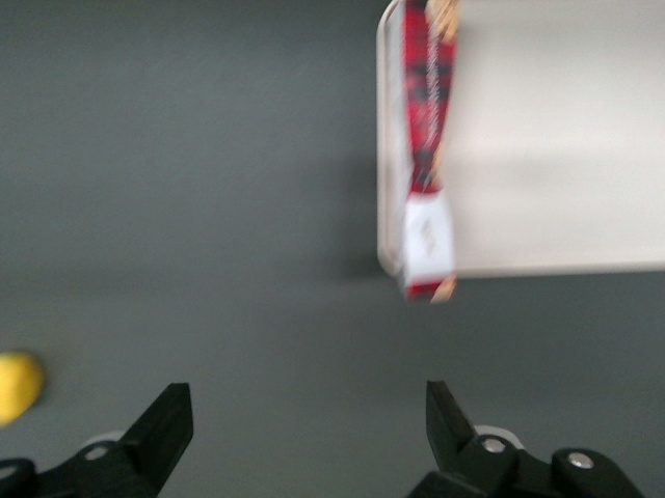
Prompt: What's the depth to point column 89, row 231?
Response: 395 mm.

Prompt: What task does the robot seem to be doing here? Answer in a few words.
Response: Possibly moving items into or out of a tray

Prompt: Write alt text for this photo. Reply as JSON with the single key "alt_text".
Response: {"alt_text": "Blurry view from above of a red plaid fabric item with a white label over the edge of a pale tray on a grey surface, with black gripper fingers at the bottom and a yellow object at the left."}

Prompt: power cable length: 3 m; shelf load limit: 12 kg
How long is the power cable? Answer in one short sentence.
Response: The power cable is 3 m long.

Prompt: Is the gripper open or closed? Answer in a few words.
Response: It's open

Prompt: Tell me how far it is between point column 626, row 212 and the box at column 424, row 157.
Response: 235 mm.

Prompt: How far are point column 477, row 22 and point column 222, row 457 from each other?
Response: 527 mm.

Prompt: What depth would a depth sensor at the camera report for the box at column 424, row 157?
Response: 302 mm.

